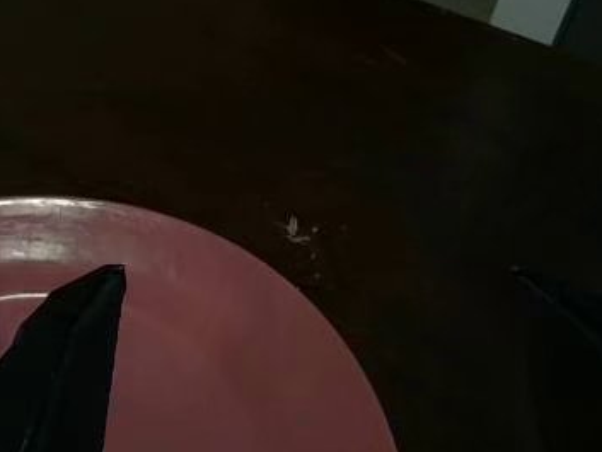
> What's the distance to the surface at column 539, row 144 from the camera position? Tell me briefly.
In this image, the depth of the surface at column 539, row 144 is roughly 36.9 cm.
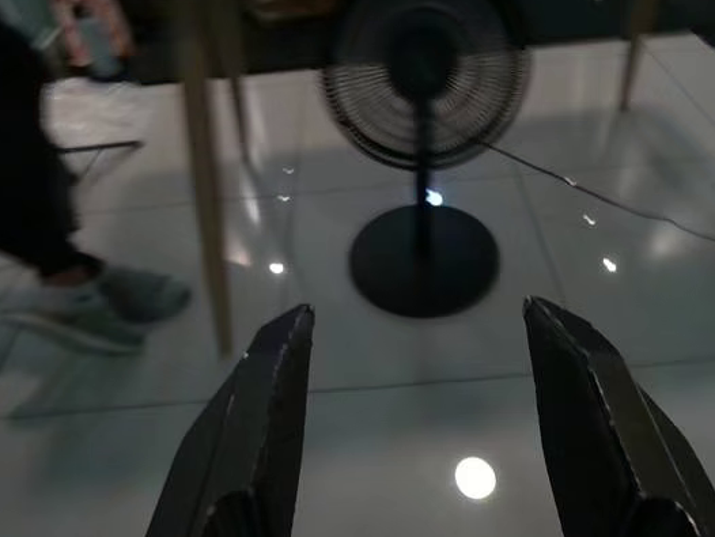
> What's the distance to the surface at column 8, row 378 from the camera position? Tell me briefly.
In this image, the depth of the surface at column 8, row 378 is roughly 104.5 cm.
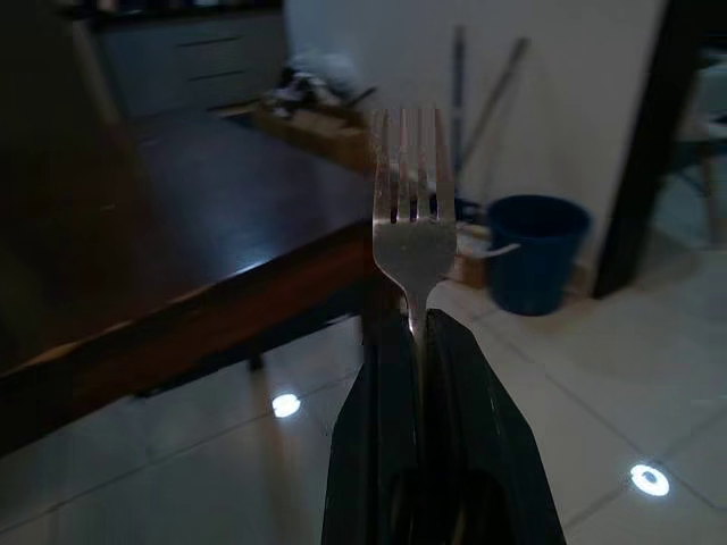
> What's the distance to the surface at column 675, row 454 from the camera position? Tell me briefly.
In this image, the depth of the surface at column 675, row 454 is roughly 89.1 cm.
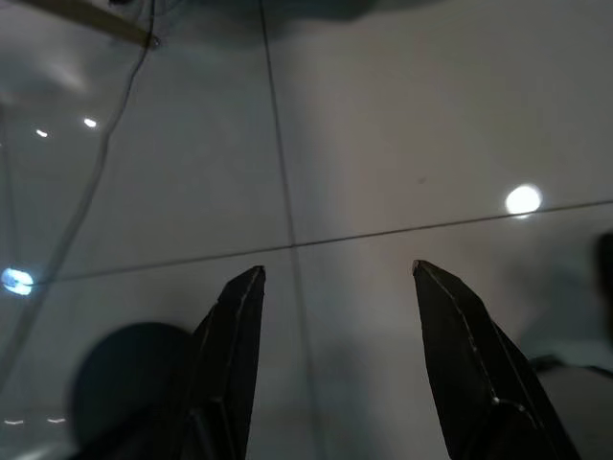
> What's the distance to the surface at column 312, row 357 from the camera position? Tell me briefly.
In this image, the depth of the surface at column 312, row 357 is roughly 54.6 cm.
